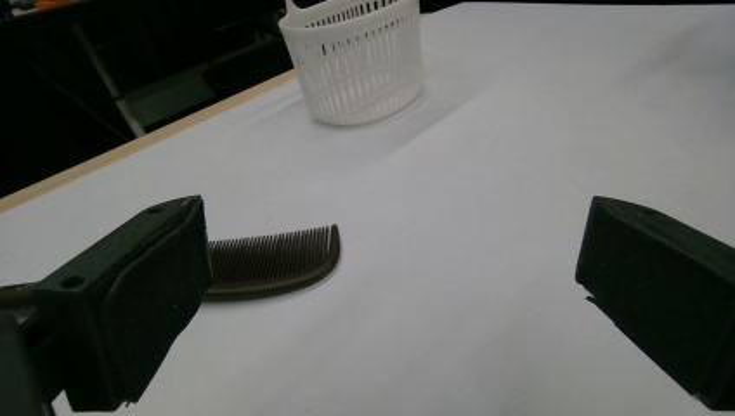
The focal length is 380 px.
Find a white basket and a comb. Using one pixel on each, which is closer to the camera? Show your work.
White basket: pixel (352, 44), depth ≈ 30.4 cm
Comb: pixel (266, 266), depth ≈ 22.8 cm
Compare the depths: 22.8 < 30.4
Closer to the camera: comb
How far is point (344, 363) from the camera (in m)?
0.17
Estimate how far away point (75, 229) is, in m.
0.30
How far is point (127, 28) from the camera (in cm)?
141.7
